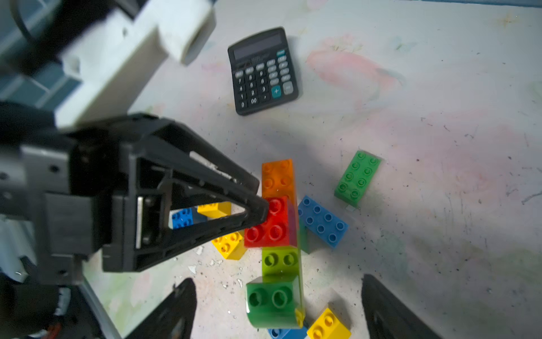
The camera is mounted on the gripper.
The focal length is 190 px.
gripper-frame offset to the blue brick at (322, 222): 0.06 m to the right, then 0.07 m down, then 0.13 m forward
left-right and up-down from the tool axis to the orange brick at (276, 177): 0.00 m to the right, then 0.01 m up
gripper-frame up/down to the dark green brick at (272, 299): 0.03 m down
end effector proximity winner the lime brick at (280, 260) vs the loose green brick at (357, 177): the lime brick
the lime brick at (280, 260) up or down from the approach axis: down
